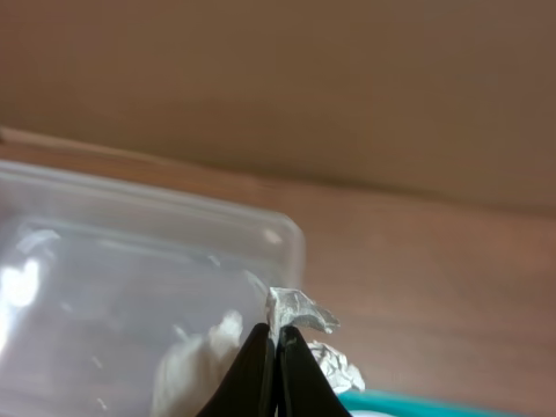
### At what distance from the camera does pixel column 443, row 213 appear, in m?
about 0.465 m

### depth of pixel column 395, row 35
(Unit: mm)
about 314 mm

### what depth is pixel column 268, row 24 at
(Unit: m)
about 0.325 m

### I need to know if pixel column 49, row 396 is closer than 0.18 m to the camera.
no

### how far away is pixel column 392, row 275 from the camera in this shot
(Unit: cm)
about 41.8 cm

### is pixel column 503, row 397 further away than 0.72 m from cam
no

